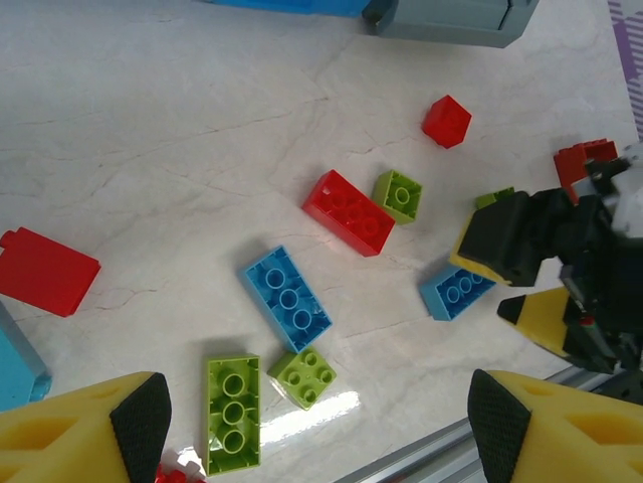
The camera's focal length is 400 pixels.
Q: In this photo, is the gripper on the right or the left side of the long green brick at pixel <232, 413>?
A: right
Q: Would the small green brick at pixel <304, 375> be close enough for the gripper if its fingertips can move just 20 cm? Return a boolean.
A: true
